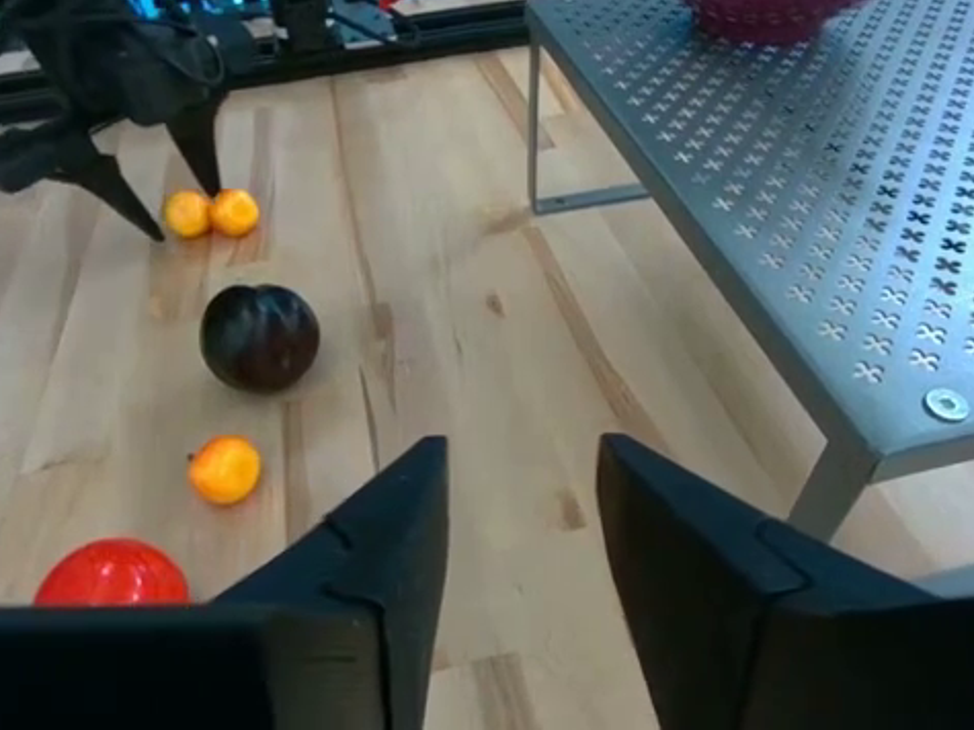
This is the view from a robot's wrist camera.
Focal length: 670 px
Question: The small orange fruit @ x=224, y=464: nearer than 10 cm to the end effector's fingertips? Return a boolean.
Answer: false

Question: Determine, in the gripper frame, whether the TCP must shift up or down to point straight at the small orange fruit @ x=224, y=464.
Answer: down

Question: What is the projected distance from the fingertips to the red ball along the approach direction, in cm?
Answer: 10.7 cm

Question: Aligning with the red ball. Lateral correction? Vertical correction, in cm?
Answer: left 14.4 cm, then down 10.6 cm

